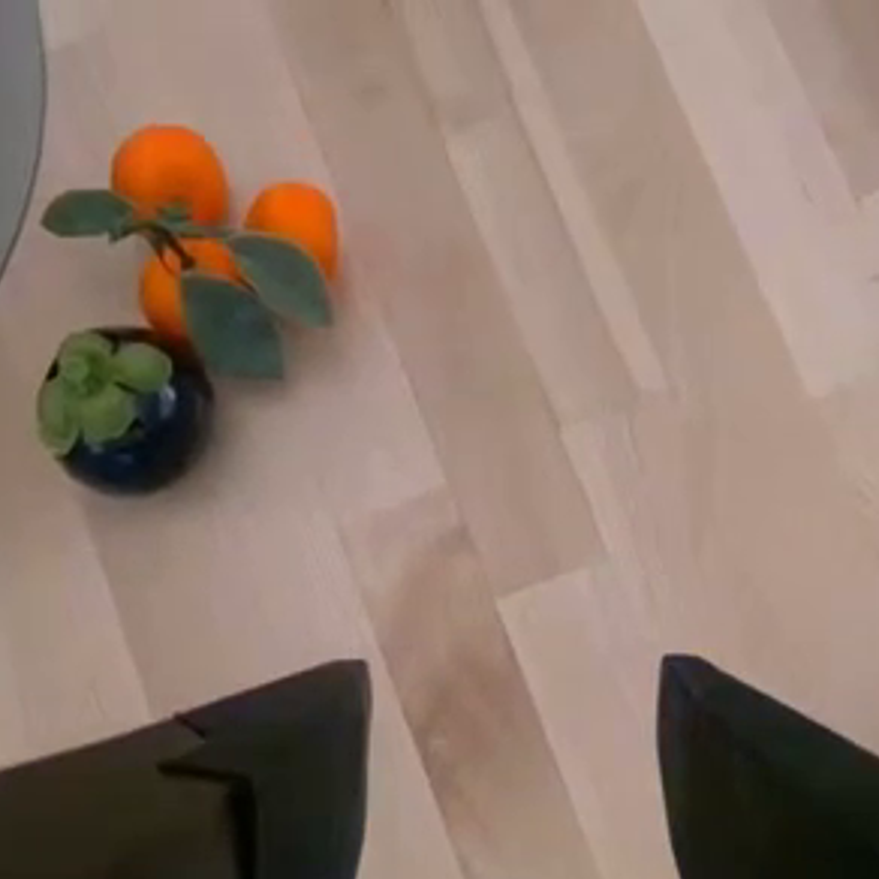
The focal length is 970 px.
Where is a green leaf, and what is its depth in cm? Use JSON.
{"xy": [227, 317], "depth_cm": 35.7}
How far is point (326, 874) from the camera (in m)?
0.09
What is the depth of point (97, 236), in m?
0.40
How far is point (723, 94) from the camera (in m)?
0.38
